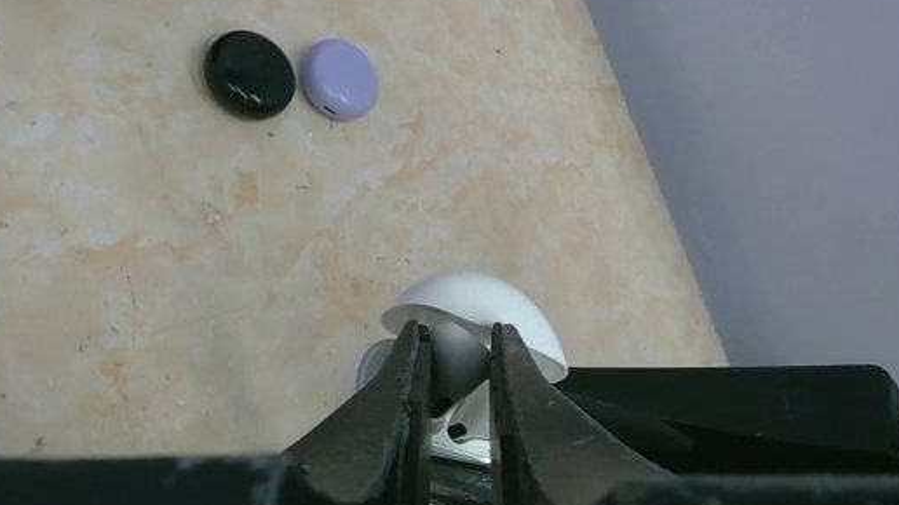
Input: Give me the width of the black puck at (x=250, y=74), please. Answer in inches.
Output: 2 in
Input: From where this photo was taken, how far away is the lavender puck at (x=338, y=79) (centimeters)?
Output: 40 cm
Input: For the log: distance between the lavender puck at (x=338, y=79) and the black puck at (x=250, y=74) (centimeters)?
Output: 6 cm
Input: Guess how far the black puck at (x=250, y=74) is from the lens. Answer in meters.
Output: 0.36 m
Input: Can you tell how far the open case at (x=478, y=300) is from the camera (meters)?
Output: 0.15 m
